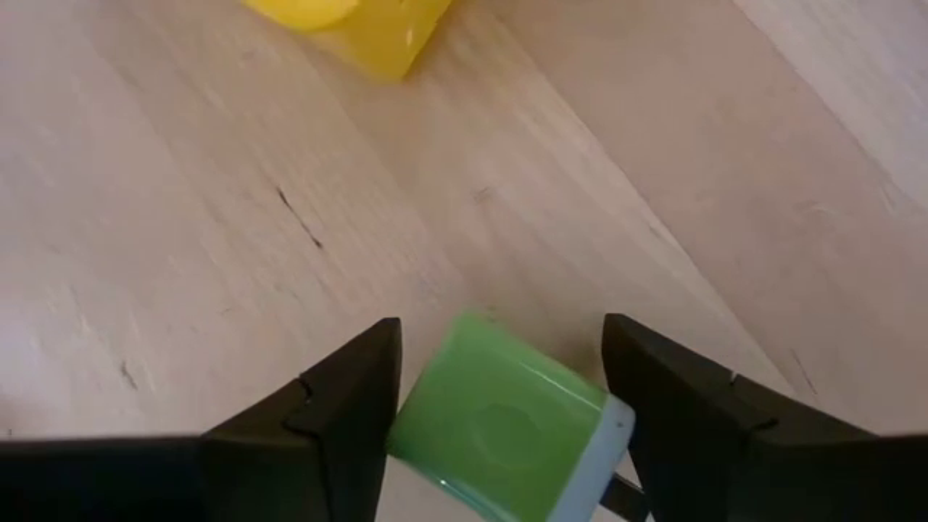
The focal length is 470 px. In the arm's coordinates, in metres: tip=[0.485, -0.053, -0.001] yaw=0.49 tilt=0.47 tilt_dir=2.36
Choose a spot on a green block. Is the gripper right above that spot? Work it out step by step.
Green block: pixel (508, 429)
Going straight down, the gripper lands at: (508, 339)
Error right in the picture ≈ 0.001 m
Error up in the picture ≈ -0.012 m
Picture right, in the arm's axes = (cos(yaw), sin(yaw)) = (cos(0.49), sin(0.49)) = (0.882, 0.471)
Picture up, in the arm's axes = (-sin(yaw), cos(yaw)) = (-0.471, 0.882)
Move = error right × picture right + error up × picture up = 0.001 × (0.882, 0.471) + (-0.012) × (-0.471, 0.882) = (0.007, -0.010) m
Target = tip + move = (0.485, -0.053) + (0.007, -0.010) = (0.492, -0.063) m
Distance to move = √(0.007² + (-0.010)²) = 0.012 m
Lined up (within 0.02 m)? 0.012 < 0.02, so yes
